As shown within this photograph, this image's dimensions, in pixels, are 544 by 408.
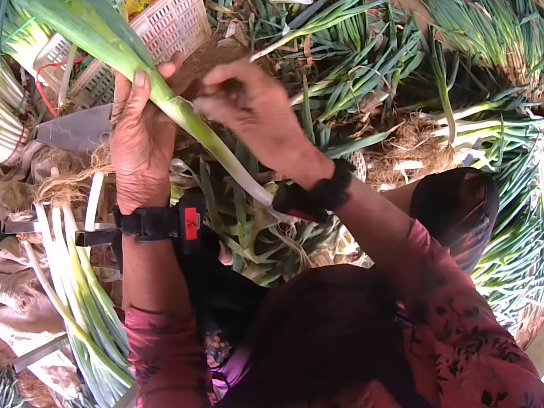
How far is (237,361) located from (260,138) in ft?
1.053

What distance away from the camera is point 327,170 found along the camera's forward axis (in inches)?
9.90

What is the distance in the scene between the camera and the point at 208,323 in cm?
32.7

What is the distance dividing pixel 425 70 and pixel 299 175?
1.042 metres

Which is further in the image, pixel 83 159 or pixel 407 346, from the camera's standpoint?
pixel 83 159

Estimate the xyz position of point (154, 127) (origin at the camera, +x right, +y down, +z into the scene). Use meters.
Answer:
(-0.131, -0.088, 0.258)

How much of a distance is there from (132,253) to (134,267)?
16 millimetres

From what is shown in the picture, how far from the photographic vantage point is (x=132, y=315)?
0.244 m

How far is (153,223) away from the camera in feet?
0.823

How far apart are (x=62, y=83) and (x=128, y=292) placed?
57.0cm

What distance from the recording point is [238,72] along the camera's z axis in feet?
0.744

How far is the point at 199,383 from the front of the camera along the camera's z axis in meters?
0.245

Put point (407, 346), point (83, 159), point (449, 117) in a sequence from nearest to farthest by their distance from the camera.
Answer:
point (407, 346), point (83, 159), point (449, 117)

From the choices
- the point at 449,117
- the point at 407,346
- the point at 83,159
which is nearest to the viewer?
the point at 407,346

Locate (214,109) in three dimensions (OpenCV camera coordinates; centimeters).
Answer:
(-5.5, -9.3, 23.4)

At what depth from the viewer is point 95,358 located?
0.474 m

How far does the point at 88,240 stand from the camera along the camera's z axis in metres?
0.330

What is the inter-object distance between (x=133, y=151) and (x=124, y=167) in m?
0.021

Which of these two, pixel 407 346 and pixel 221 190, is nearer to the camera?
pixel 407 346

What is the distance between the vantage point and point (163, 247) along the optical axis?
265 mm

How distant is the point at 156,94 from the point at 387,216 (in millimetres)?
286

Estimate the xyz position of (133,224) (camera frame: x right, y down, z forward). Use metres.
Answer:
(-0.149, 0.022, 0.246)
